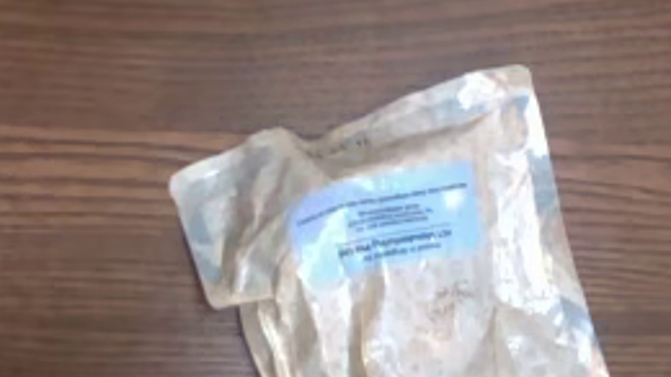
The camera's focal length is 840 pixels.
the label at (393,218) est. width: 0.032 meters
